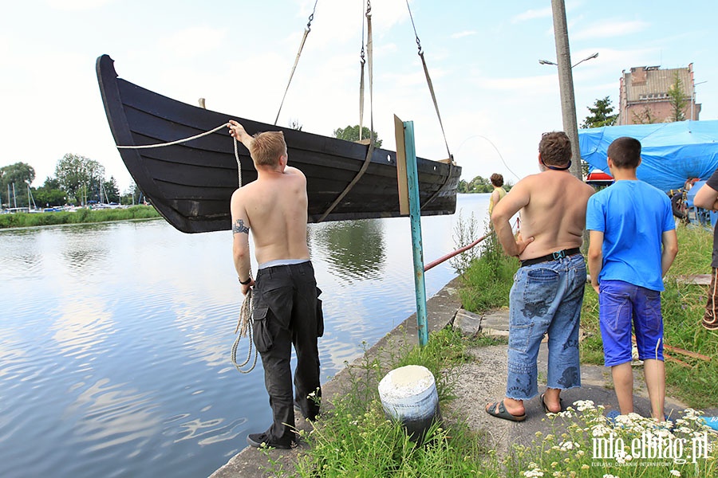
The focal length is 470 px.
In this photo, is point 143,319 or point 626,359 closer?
point 626,359

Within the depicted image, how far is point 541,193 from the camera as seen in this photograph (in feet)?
8.91

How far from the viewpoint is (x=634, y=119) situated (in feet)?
54.3

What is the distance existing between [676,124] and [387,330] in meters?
8.33

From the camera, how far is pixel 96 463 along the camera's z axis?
4.28 m

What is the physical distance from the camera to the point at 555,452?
2.13 m

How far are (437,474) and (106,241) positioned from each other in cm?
2492

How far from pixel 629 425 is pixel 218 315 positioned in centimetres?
772

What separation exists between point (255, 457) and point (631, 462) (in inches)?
80.1

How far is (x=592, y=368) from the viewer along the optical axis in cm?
382

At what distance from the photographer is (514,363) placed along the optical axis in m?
2.85

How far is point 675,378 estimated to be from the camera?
11.0 ft

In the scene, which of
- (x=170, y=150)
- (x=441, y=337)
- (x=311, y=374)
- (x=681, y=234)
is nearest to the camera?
(x=311, y=374)

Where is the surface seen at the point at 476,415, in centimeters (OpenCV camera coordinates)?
(76, 114, 305)

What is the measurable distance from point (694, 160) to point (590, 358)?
26.1 ft

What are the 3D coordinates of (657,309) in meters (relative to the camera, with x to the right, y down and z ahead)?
(1.62, 0.38, 2.57)

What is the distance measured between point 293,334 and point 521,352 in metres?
1.41

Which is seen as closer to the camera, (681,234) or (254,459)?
(254,459)

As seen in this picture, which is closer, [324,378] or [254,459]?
[254,459]

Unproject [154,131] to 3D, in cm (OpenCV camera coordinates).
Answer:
(-155, -81, 358)

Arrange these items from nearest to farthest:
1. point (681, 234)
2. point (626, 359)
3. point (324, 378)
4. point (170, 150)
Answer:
1. point (626, 359)
2. point (170, 150)
3. point (324, 378)
4. point (681, 234)

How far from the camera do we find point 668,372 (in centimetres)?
346

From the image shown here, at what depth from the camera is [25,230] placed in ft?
115
